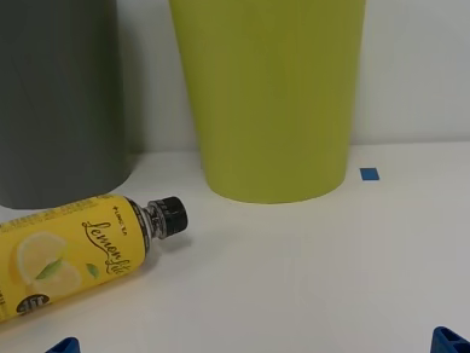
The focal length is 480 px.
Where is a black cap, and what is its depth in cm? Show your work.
Location: (174, 214)
Opposite edges: (162, 199), (180, 231)
Apparent span = √((180 − 162)² + (231 − 199)²) = 37 px
Physical span ≈ 2.9 cm
Distance from the camera = focal length × physical span / apparent span = 480 × 2.9 / 37 = 37.6 cm
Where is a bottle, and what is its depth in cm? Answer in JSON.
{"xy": [22, 265], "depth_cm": 30.5}
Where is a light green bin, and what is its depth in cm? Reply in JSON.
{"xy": [270, 61], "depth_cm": 40.9}
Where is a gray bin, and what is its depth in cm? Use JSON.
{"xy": [46, 96], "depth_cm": 45.4}
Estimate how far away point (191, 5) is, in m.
0.41
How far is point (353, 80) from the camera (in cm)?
46.6
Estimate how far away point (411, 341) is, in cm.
28.8
